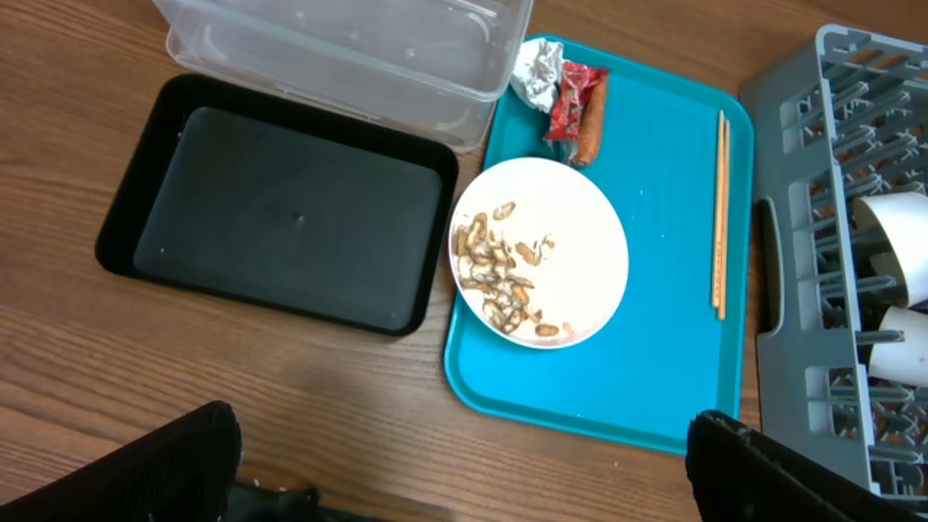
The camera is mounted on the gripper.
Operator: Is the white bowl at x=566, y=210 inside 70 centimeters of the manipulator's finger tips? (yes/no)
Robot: yes
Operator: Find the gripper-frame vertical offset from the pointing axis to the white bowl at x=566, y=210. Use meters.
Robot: 0.091 meters down
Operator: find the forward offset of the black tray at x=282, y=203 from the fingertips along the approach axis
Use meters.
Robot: approx. 0.349 meters
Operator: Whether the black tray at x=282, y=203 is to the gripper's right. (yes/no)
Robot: no
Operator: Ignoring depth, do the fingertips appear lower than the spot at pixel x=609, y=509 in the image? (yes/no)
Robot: no
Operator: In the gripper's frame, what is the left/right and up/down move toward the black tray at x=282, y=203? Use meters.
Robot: 0.172 meters to the left; 0.072 meters down
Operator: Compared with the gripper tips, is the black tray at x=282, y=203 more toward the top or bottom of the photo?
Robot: top
